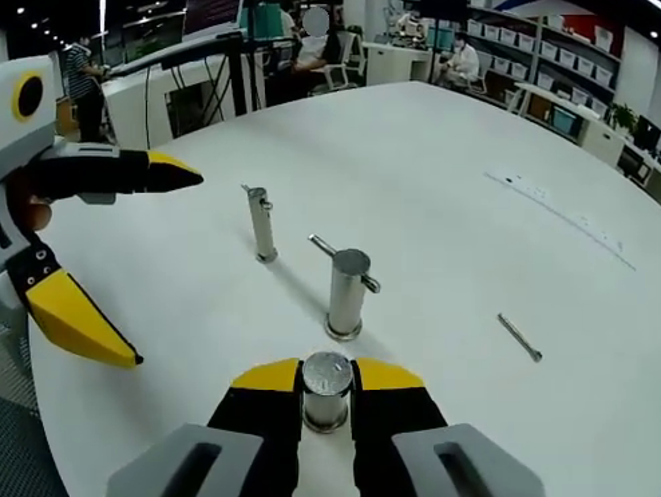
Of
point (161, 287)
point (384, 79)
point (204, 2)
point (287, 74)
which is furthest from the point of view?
point (384, 79)

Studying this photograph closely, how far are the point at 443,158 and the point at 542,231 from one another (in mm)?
185

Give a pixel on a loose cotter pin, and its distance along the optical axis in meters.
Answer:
(521,336), 0.176 meters

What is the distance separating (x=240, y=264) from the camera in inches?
8.87

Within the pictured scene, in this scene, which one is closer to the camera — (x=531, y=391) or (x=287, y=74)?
(x=531, y=391)

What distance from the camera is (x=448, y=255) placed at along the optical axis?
0.241 m

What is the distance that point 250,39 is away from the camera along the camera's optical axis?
1364 millimetres

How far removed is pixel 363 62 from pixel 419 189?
351.8 centimetres

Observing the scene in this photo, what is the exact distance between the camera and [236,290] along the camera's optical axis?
0.674 ft

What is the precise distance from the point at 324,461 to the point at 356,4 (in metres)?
6.525

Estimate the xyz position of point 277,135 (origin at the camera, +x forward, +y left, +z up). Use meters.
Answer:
(0.428, 0.084, 0.182)

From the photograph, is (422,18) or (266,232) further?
(422,18)

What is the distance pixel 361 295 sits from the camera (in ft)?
0.500

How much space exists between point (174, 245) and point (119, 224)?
0.322 feet

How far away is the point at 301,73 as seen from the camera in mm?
2040

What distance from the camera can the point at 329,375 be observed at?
0.105 meters

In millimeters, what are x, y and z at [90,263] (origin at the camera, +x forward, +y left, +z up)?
(211, 242, -19)

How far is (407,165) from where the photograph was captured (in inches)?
14.33
